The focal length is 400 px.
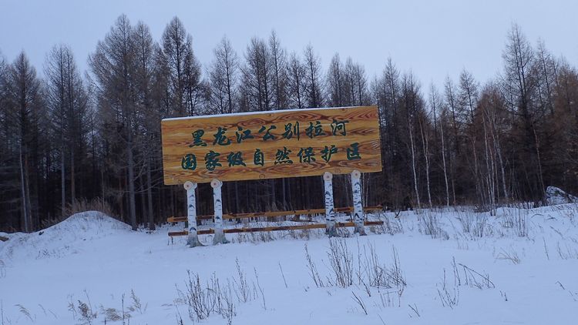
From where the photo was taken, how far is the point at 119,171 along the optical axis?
84.8ft

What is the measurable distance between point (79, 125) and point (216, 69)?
11.4 metres

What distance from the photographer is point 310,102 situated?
28.5 metres

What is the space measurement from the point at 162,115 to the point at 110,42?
514 centimetres

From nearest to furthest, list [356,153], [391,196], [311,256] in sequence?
[311,256], [356,153], [391,196]

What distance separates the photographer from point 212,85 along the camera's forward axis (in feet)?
96.1

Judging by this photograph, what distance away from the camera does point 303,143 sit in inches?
491

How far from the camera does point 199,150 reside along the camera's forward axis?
1255 centimetres

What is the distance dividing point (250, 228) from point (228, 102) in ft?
58.5

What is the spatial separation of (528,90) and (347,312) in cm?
3032

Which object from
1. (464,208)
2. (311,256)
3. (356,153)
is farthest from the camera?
(464,208)

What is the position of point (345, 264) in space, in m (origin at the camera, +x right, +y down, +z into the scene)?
(0.82, 1.49, 5.88)

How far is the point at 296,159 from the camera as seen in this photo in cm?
1246

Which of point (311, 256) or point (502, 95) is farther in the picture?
point (502, 95)

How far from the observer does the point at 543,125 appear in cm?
2970

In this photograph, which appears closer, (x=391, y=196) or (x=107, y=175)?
(x=391, y=196)

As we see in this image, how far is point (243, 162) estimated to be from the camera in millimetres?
12508

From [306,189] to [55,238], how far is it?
1965 cm

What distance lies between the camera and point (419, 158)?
1362 inches

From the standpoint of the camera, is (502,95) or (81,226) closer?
(81,226)

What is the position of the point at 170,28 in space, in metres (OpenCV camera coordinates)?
(-8.12, -9.23, 27.70)

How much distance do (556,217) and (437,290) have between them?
821 centimetres

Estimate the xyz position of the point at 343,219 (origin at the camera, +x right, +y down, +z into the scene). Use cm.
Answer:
(241, 254, 1789)
